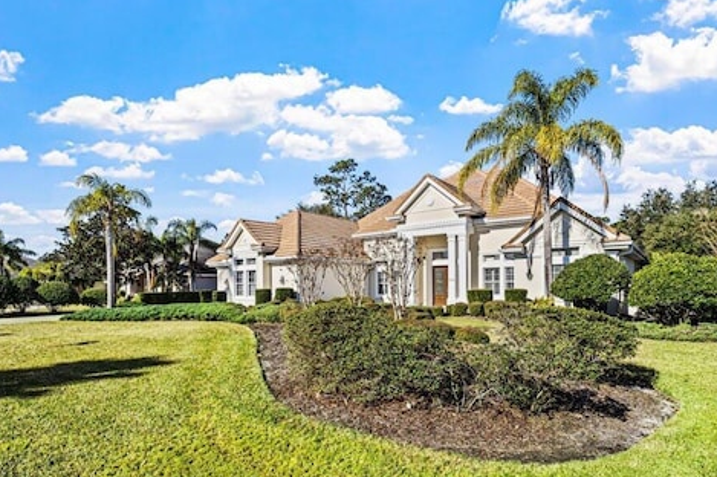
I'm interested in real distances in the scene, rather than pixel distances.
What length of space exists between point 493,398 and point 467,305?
1546cm

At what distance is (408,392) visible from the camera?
654cm

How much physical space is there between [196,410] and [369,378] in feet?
7.81

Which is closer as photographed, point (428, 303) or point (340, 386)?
point (340, 386)

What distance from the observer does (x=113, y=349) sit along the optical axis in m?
11.5

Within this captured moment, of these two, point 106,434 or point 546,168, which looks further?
point 546,168

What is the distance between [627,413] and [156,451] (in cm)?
616

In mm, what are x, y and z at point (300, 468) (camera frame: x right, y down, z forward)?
(-579, 2272, 4760)

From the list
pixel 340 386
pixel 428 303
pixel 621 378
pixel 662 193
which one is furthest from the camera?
pixel 662 193

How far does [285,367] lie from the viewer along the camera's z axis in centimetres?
914

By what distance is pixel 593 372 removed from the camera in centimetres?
642

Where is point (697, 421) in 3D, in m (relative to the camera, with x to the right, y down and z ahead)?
(4.53, 2.45, 6.70)

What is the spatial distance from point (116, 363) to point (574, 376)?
844cm

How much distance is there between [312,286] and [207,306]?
14.2ft

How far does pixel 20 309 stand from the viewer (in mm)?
25957

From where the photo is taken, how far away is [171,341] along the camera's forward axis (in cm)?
1250

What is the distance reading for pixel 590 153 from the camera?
60.9 feet

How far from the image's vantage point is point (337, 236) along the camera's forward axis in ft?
96.7

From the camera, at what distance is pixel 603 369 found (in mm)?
6588

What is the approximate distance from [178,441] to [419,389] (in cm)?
299

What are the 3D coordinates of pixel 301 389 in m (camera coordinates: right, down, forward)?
(-0.89, 2.35, 7.53)

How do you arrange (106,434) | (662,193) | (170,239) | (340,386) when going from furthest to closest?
1. (662,193)
2. (170,239)
3. (340,386)
4. (106,434)
